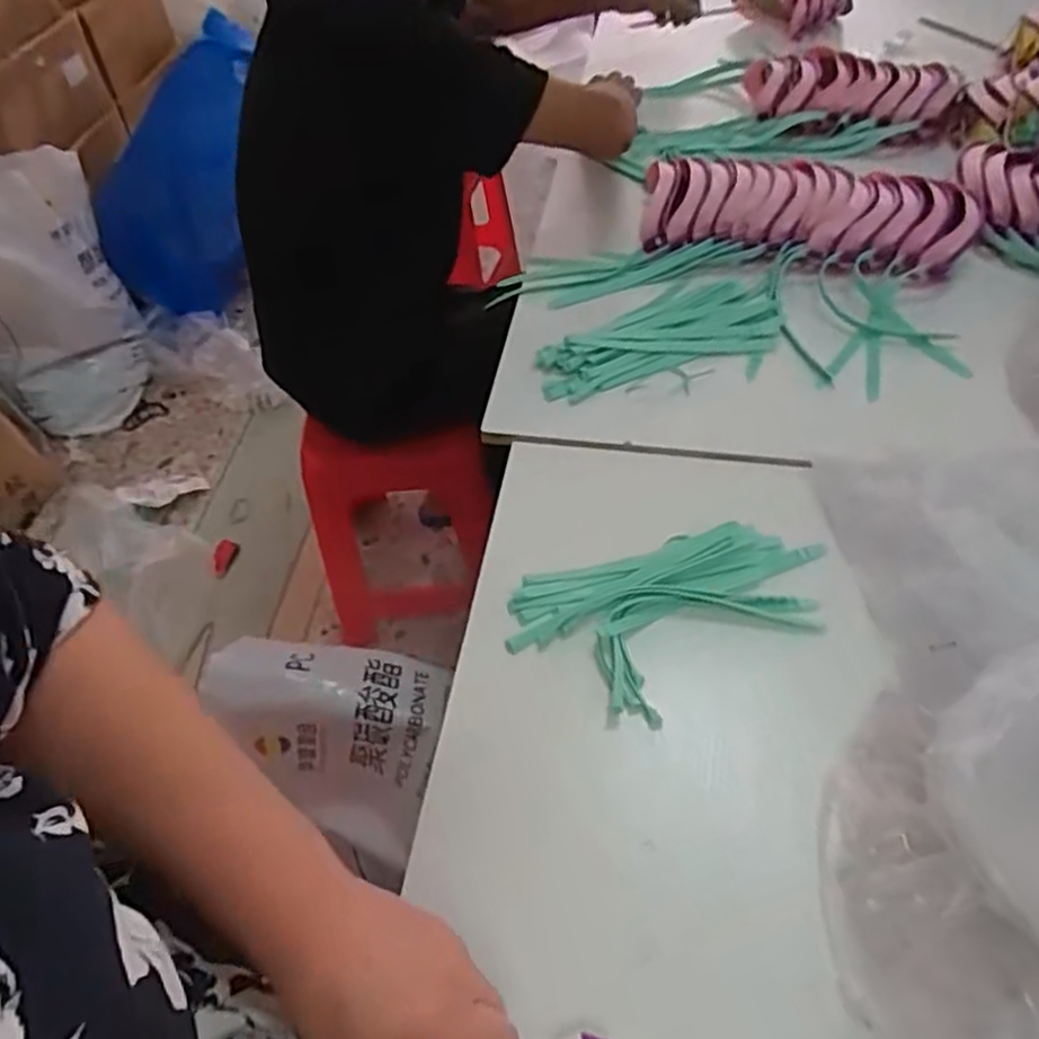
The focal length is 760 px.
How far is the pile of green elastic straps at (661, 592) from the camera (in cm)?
59.5
